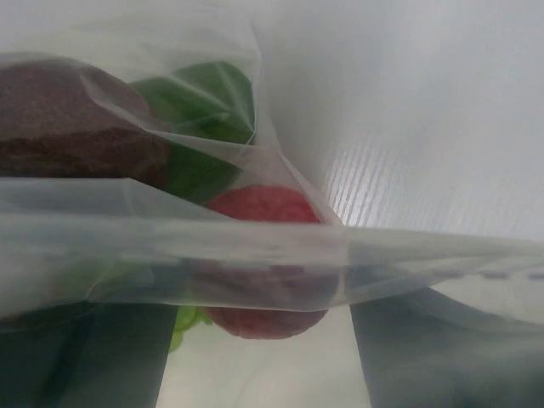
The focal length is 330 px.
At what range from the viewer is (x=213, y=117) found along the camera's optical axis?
168mm

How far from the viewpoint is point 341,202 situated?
19.1 centimetres

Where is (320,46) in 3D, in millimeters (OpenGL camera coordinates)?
(25, 83, -172)

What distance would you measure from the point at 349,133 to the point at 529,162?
0.105 meters

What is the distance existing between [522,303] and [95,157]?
24.8cm

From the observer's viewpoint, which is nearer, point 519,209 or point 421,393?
point 421,393

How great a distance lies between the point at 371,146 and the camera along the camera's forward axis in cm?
18.4

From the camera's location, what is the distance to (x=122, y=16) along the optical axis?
0.547ft

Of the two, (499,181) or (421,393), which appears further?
(499,181)

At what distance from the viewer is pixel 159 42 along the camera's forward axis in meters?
0.170

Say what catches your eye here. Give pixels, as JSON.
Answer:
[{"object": "red ball", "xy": [263, 206]}]

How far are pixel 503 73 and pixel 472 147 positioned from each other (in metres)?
0.041

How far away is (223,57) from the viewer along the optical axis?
17.1 cm

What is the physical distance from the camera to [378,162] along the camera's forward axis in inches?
7.33

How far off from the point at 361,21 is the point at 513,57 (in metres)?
0.084

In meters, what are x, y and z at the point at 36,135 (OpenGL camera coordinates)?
(-0.070, 0.021, -0.098)

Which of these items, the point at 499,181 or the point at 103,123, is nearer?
the point at 103,123

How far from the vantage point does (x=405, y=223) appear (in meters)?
0.194
